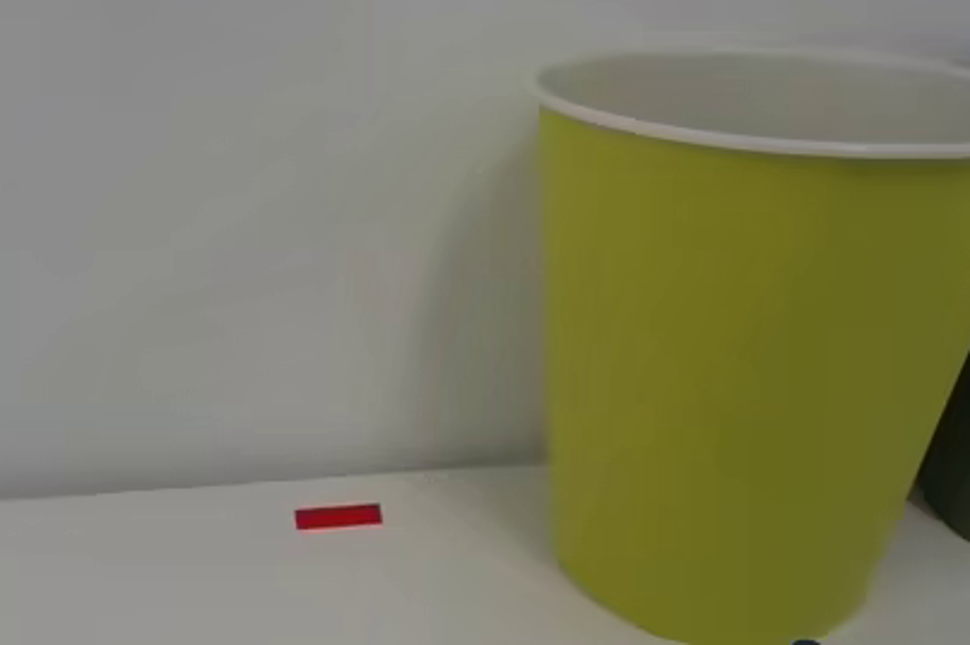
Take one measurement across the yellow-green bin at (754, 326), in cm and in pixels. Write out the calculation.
Physical size ≈ 28.4 cm
Edges: (778, 51), (778, 643)
Size in the image = 643 - 51 = 592 px
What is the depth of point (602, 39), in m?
0.46
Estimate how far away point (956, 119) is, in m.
0.41
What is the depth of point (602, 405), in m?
0.39
